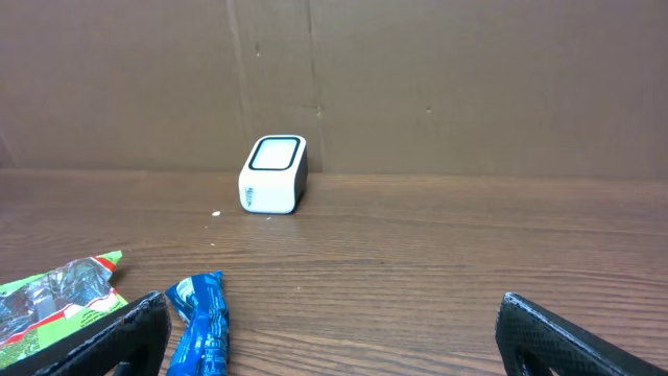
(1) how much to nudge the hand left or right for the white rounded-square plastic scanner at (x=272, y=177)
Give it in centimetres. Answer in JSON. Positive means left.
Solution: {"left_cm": 9.1}
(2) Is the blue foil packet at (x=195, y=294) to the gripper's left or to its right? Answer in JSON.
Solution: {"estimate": "left"}
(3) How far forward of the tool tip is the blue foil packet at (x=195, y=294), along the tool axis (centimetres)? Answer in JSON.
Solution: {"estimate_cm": 16.9}
